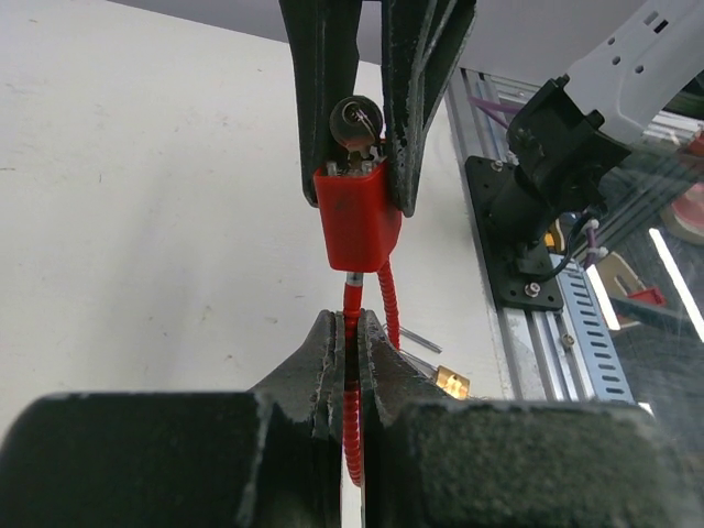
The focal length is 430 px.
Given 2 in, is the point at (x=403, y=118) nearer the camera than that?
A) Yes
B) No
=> B)
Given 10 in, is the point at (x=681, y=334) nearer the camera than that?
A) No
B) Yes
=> A)
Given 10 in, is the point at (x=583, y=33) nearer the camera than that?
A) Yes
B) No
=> B)
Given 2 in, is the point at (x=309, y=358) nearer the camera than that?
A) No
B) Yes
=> A)
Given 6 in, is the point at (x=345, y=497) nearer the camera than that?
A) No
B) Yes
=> A)
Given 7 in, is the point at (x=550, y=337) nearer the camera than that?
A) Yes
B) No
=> B)
